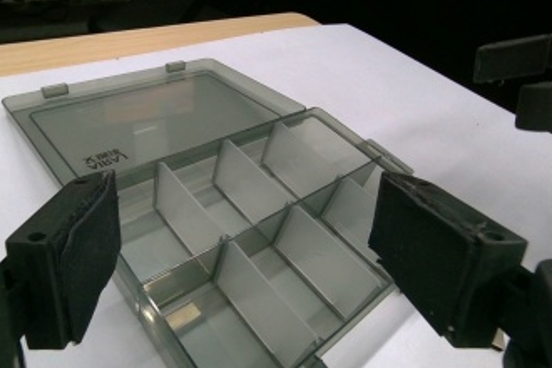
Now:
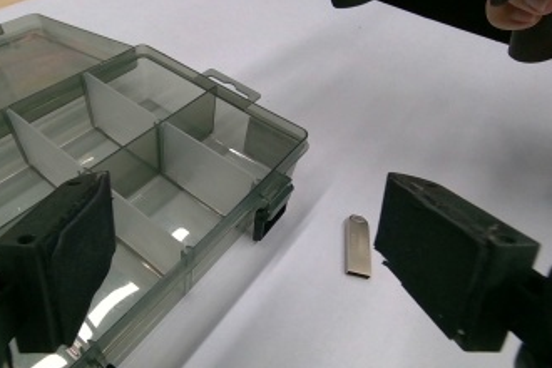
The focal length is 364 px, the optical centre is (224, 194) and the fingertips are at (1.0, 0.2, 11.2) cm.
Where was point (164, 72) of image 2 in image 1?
[331, 134]
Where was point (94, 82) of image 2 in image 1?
[285, 131]
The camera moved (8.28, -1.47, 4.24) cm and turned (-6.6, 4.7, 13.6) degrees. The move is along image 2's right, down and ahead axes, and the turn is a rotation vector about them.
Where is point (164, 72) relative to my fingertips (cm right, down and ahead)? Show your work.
Same point in image 1: (331, 134)
Lens distortion: small
With the camera's turn undone = (331, 134) rotated by (6.6, -4.7, -13.6) degrees = (280, 71)
Disparity in x = 280 - 164 = 116 px
Pixels from centre = 280 - 224 = 56 px
Depth = (focal length × move right - pixels from centre × move ahead) / disparity = (364 × 8.28 - 56 × 4.24) / 116 = (3013.92 - 237.44) / 116 = 2776.48 / 116 = 23.9 cm
Right of the camera = (x - centre x) × depth / focal length = (164 - 224) × 23.9 / 364 = -3.9 cm
Down from the camera = (y - centre y) × depth / focal length = (72 - 194) × 23.9 / 364 = -8.0 cm
Offset = (right, down, depth) - fingertips = (-3.9, -8.0, 23.9) - (1.0, 0.2, 11.2) = (-4.9, -8.2, 12.7) cm
Between the fingers? no
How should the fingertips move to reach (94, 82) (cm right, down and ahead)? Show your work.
Same point in image 1: (285, 131)
Lens distortion: small
With the camera's turn undone = (285, 131) rotated by (6.6, -4.7, -13.6) degrees = (234, 78)
Disparity in x = 234 - 94 = 140 px
Pixels from centre = 234 - 224 = 10 px
Depth = (focal length × move right - pixels from centre × move ahead) / disparity = (364 × 8.28 - 10 × 4.24) / 140 = (3013.92 - 42.4) / 140 = 2971.52 / 140 = 21.2 cm
Right of the camera = (x - centre x) × depth / focal length = (94 - 224) × 21.2 / 364 = -7.6 cm
Down from the camera = (y - centre y) × depth / focal length = (82 - 194) × 21.2 / 364 = -6.5 cm
Offset = (right, down, depth) - fingertips = (-7.6, -6.5, 21.2) - (1.0, 0.2, 11.2) = (-8.6, -6.7, 10.0) cm
Between the fingers? no
